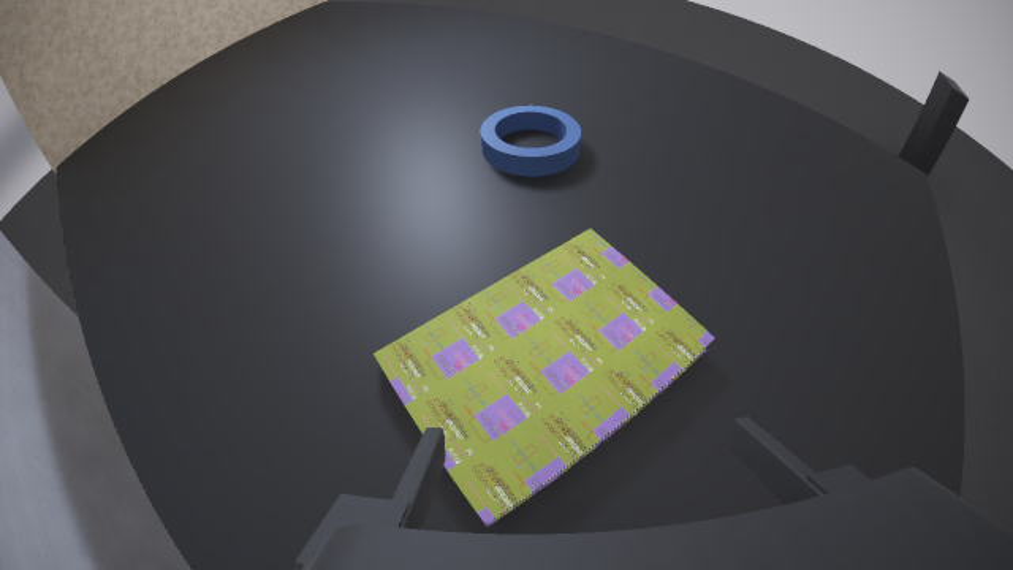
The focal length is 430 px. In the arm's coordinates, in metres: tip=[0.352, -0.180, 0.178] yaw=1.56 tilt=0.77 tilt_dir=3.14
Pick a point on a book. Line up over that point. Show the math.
Book: pixel (542, 369)
Spot straight below the gripper: (558, 507)
Offset right in the image ≈ -0.010 m
Offset up in the image ≈ 0.085 m
Image right, in the arm's axes = (cos(yaw), sin(yaw)) = (cos(1.56), sin(1.56)) = (0.011, 1.000)
Image up, in the arm's axes = (-sin(yaw), cos(yaw)) = (-1.000, 0.011)
Move = offset right × image right + offset up × image up = -0.010 × (0.011, 1.000) + 0.085 × (-1.000, 0.011) = (-0.085, -0.009) m
New position = tip + move = (0.352, -0.180) + (-0.085, -0.009) = (0.267, -0.189) m
Length of the move = √((-0.085)² + (-0.009)²) = 0.085 m
Lined up before moving (within 0.02 m)? 0.085 ≥ 0.02, so no
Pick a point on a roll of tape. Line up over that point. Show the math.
Roll of tape: pixel (524, 157)
Spot straight below the gripper: (558, 507)
Offset right in the image ≈ -0.019 m
Offset up in the image ≈ 0.304 m
Image right, in the arm's axes = (cos(yaw), sin(yaw)) = (cos(1.56), sin(1.56)) = (0.011, 1.000)
Image up, in the arm's axes = (-sin(yaw), cos(yaw)) = (-1.000, 0.011)
Move = offset right × image right + offset up × image up = -0.019 × (0.011, 1.000) + 0.304 × (-1.000, 0.011) = (-0.304, -0.016) m
New position = tip + move = (0.352, -0.180) + (-0.304, -0.016) = (0.048, -0.196) m
Length of the move = √((-0.304)² + (-0.016)²) = 0.304 m
Lined up before moving (within 0.02 m)? 0.304 ≥ 0.02, so no
